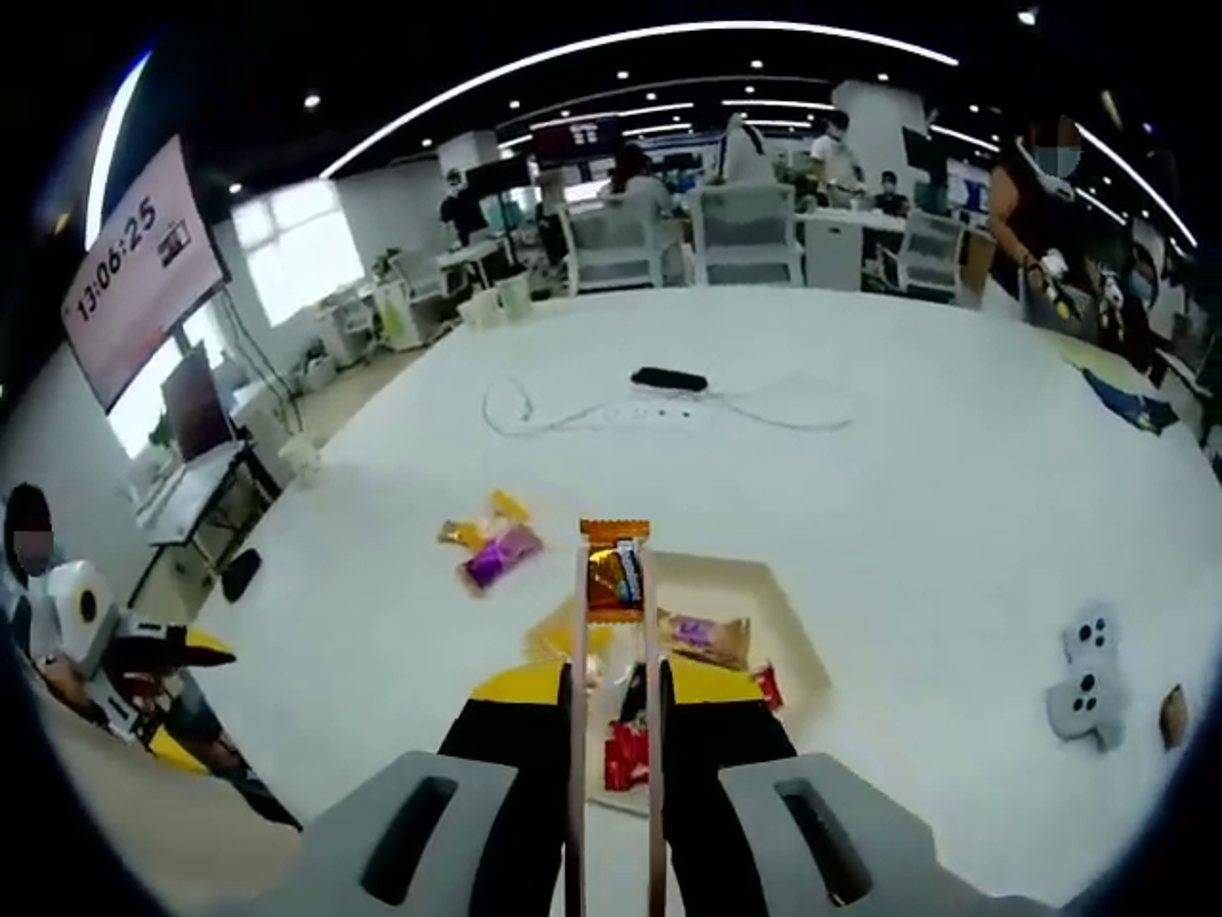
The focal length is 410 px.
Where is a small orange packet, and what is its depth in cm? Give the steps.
Location: (613, 572)
Opposite edges: (589, 571), (642, 571)
Apparent size = 642 - 589 = 53 px
True size: about 1.9 cm
Distance = focal length * true size / apparent size = 410 * 1.9 / 53 = 14.7 cm
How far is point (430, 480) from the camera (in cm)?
51.4
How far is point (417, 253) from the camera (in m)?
2.90
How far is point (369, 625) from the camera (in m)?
0.34
